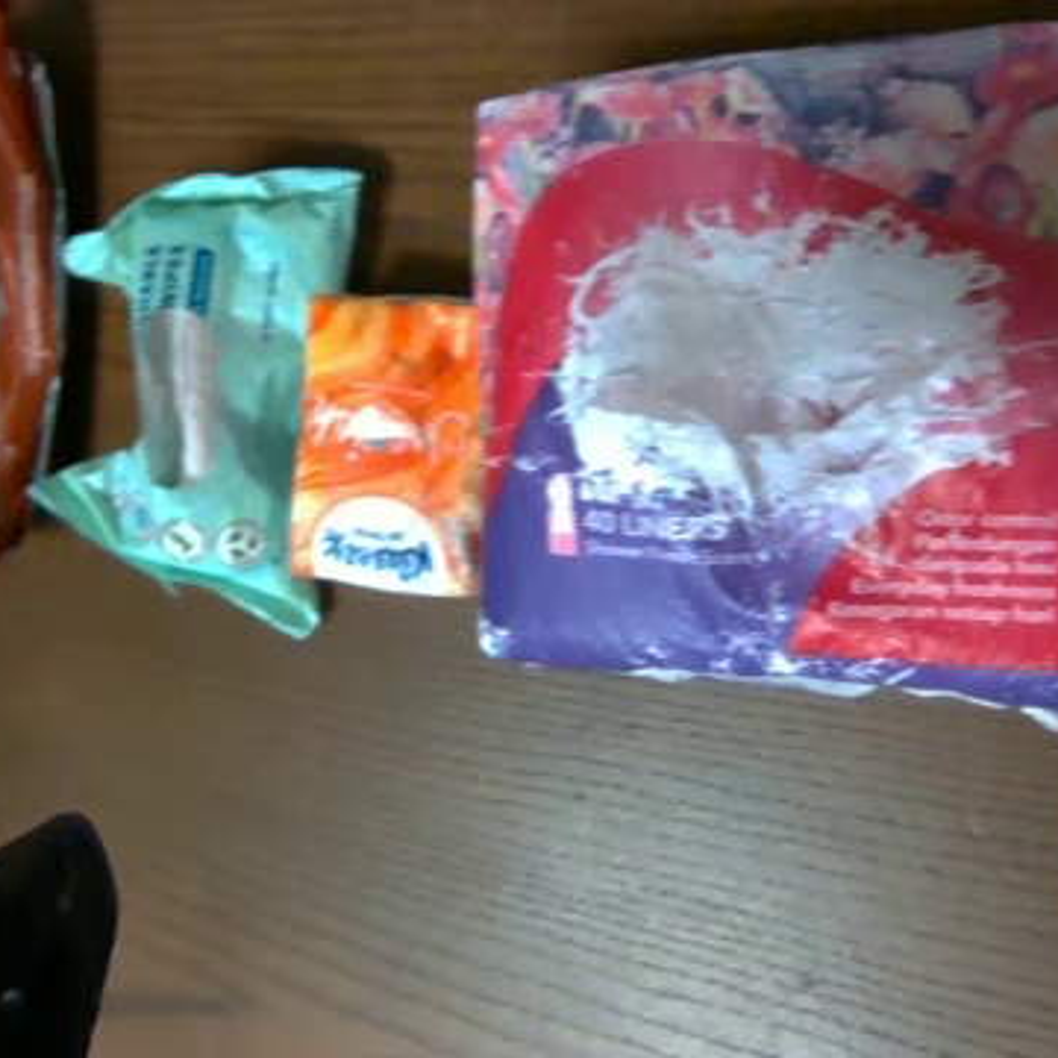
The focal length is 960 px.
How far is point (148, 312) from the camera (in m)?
0.24
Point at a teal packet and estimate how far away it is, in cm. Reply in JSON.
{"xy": [224, 248], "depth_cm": 24.4}
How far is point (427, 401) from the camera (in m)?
0.23
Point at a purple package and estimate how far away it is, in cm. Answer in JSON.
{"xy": [818, 251], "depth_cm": 17.3}
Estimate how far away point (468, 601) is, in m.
0.26
